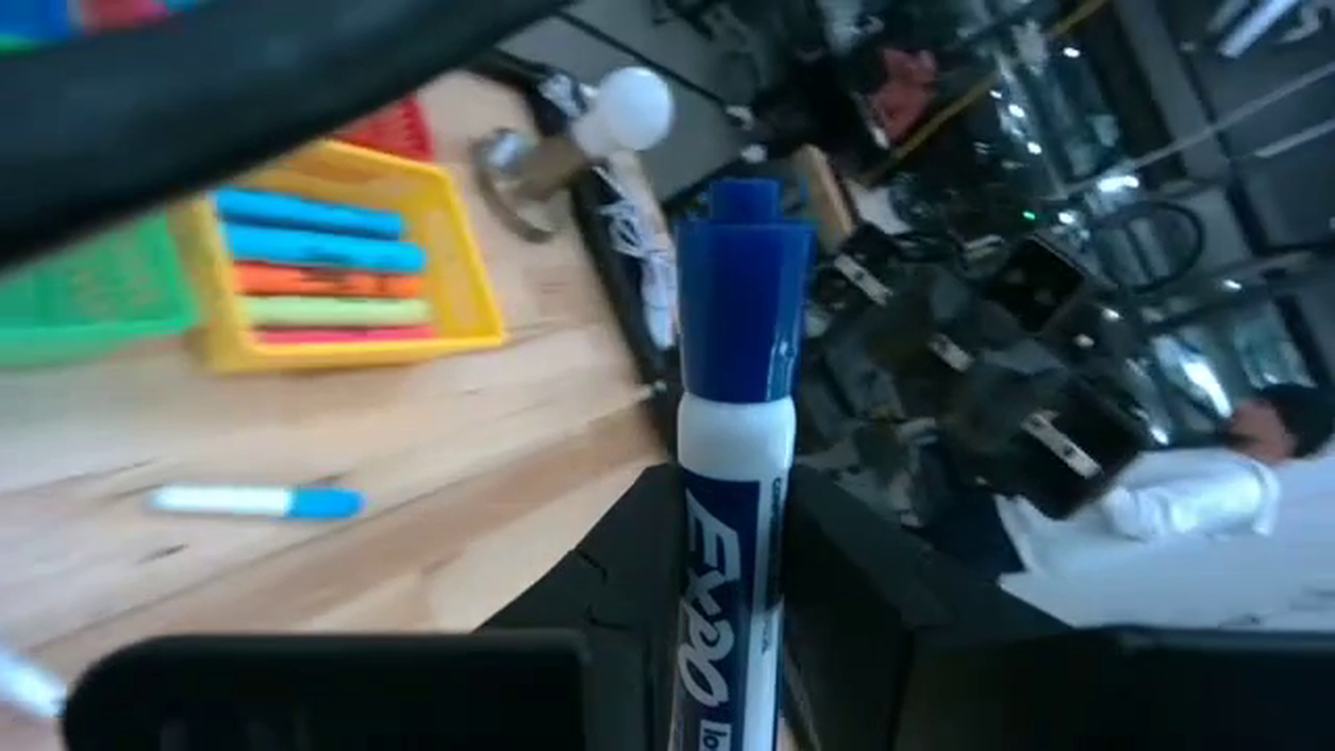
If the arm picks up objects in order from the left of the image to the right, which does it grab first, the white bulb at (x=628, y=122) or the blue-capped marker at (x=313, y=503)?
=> The blue-capped marker
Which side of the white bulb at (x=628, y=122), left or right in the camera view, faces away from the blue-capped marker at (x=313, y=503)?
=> Right
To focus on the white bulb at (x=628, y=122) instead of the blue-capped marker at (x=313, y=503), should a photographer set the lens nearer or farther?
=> Farther
